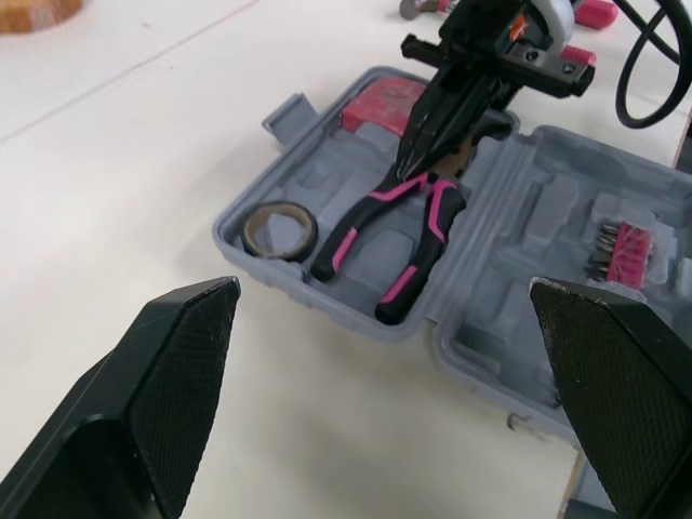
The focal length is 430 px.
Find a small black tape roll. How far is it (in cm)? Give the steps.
Pixel: (257, 216)
Opposite edges: (241, 226), (317, 234)
Size in pixels = √((317 − 241)² + (234 − 226)²) = 76 px
Actual size ≈ 4.4 cm
Depth = focal length × actual size ÷ size in pixels = 430 × 4.4 ÷ 76 = 24.9 cm
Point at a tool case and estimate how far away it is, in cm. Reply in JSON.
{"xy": [542, 189], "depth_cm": 26.8}
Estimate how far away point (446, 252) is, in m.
0.23
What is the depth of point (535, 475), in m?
0.18
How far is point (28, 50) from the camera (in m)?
0.37
